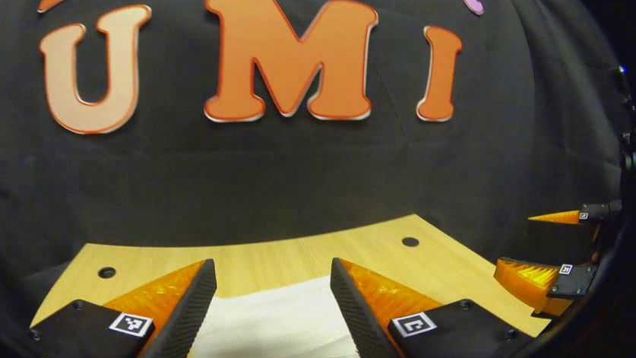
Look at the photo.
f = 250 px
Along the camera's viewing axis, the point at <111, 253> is 33.9 centimeters out.
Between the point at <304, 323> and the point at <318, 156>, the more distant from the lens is the point at <318, 156>.
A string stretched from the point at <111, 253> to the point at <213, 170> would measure 30.6 centimeters.
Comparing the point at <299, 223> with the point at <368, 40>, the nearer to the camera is the point at <368, 40>.
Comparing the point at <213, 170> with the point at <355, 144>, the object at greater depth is the point at <355, 144>.
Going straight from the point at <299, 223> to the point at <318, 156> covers 17.6 centimeters.
